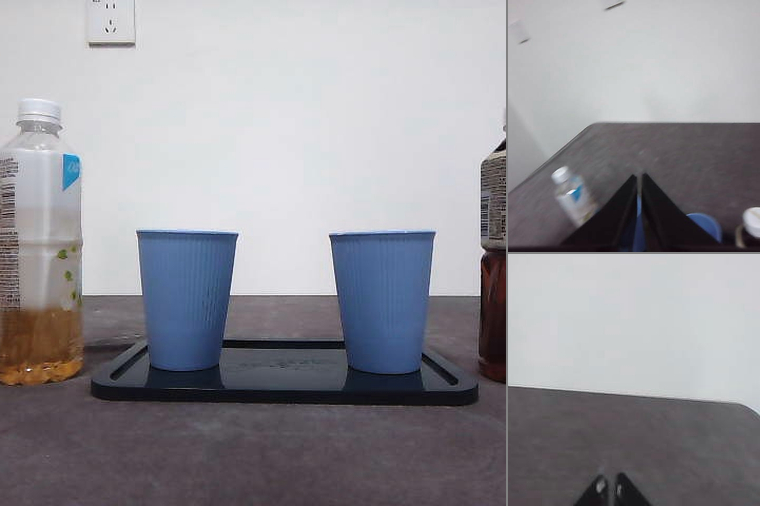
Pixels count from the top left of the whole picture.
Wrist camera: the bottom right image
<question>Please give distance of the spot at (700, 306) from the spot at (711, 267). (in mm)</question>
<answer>88 millimeters.</answer>
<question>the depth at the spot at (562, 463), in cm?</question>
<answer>74.9 centimeters.</answer>
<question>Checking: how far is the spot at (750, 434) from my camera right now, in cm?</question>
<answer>113.3 centimeters.</answer>
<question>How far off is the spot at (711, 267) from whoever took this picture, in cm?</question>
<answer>94.1 centimeters.</answer>
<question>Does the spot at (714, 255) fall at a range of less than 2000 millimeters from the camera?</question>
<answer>Yes.</answer>
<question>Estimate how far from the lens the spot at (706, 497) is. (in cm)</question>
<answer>83.5 centimeters.</answer>
